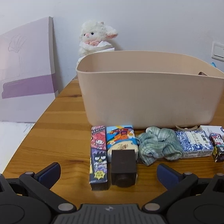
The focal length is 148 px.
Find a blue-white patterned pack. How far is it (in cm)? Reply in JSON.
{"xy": [194, 143], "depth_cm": 21.6}
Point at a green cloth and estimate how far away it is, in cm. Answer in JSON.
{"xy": [158, 145], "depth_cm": 18.4}
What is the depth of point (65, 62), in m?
0.680
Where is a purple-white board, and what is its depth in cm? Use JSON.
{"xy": [2, 79], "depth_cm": 64.8}
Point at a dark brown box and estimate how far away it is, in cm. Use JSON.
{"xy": [123, 168], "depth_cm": 18.0}
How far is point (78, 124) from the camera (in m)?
0.313
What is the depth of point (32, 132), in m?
0.301
